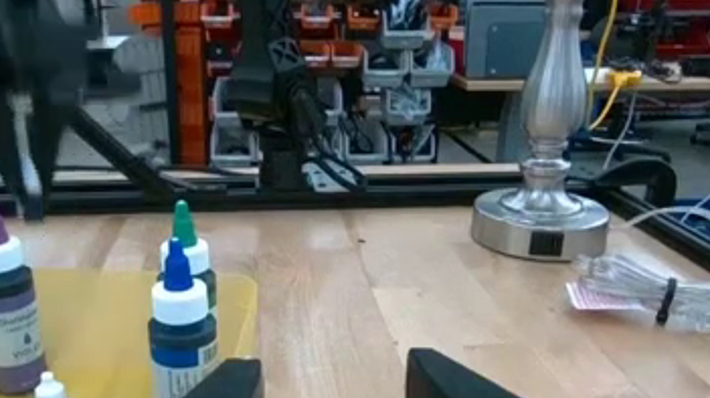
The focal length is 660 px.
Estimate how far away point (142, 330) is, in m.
0.42
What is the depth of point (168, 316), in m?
0.28
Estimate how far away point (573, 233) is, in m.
0.58
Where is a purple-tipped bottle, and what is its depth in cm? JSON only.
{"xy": [1, 279], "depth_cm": 37.3}
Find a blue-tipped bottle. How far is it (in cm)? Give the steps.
Location: (181, 328)
Edge pixels: (148, 328), (215, 323)
Size in the image = √((215 − 148)² + (328 − 323)²) = 67 px
True size ≈ 2.9 cm
Depth = focal length × true size ÷ size in the image = 660 × 2.9 ÷ 67 = 28.6 cm
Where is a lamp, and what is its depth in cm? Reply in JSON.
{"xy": [541, 225], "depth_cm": 58.9}
